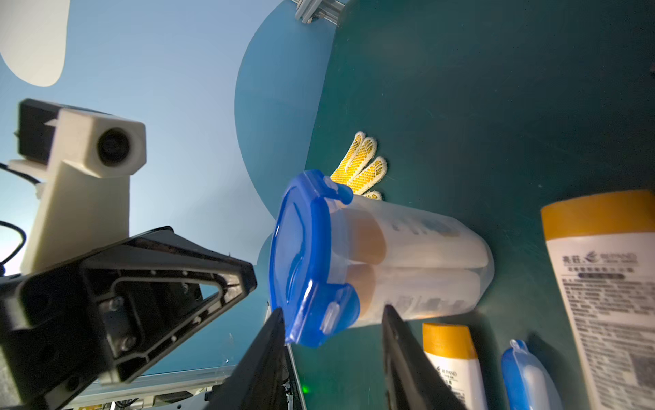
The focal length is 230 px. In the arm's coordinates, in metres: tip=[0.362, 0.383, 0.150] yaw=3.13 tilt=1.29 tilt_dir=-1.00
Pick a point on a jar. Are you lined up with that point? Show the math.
Jar: at (442, 248)
Where the gripper would land if it went straight down: (514, 322)
Gap right in the image ≈ 0.002 m
Gap up in the image ≈ 0.038 m
Image right, in the arm's axes = (cos(yaw), sin(yaw)) = (cos(3.13), sin(3.13)) = (-1.000, 0.012)
Image up, in the arm's axes = (-sin(yaw), cos(yaw)) = (-0.012, -1.000)
Move = gap right × image right + gap up × image up = 0.002 × (-1.000, 0.012) + 0.038 × (-0.012, -1.000) = (-0.002, -0.038) m
New position = tip + move = (0.362, 0.383) + (-0.002, -0.038) = (0.360, 0.345) m
Length of the move = √((-0.002)² + (-0.038)²) = 0.038 m
Lined up (within 0.02 m)? 0.038 ≥ 0.02, so no
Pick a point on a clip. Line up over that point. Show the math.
Clip: at (327, 319)
Where the gripper would land if it went straight down: (514, 322)
Gap right in the image ≈ -0.008 m
Gap up in the image ≈ 0.001 m
Image right, in the arm's axes = (cos(yaw), sin(yaw)) = (cos(3.13), sin(3.13)) = (-1.000, 0.012)
Image up, in the arm's axes = (-sin(yaw), cos(yaw)) = (-0.012, -1.000)
Move = gap right × image right + gap up × image up = -0.008 × (-1.000, 0.012) + 0.001 × (-0.012, -1.000) = (0.008, -0.001) m
New position = tip + move = (0.362, 0.383) + (0.008, -0.001) = (0.370, 0.382) m
Length of the move = √(0.008² + (-0.001)²) = 0.008 m
Lined up before moving (within 0.02 m)? 0.008 < 0.02, so yes
